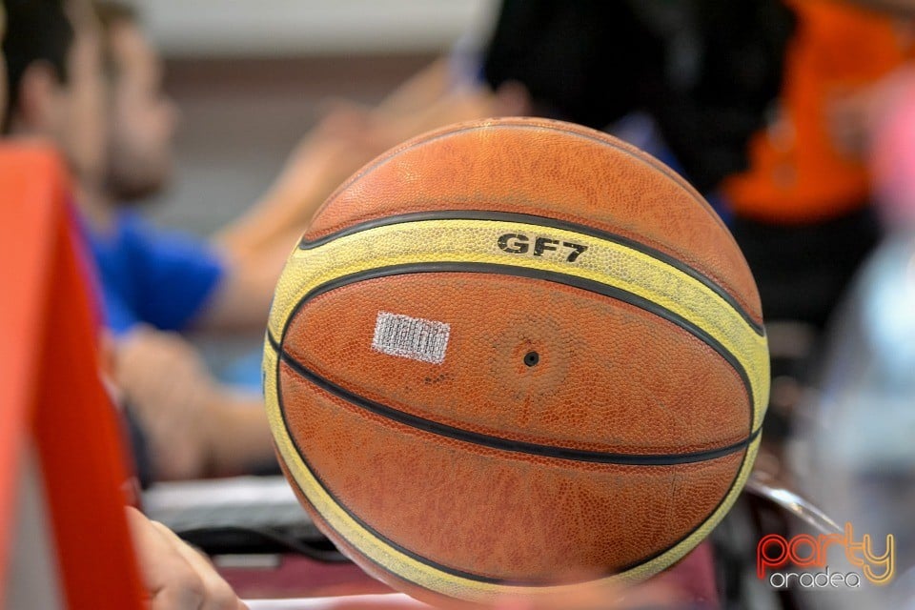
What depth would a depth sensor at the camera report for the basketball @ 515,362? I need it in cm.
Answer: 71.6 centimetres
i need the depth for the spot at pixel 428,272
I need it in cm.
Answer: 73.7 centimetres
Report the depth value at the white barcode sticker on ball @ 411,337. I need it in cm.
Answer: 72.6 centimetres
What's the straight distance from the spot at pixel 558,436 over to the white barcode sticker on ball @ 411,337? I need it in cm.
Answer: 8.5 centimetres
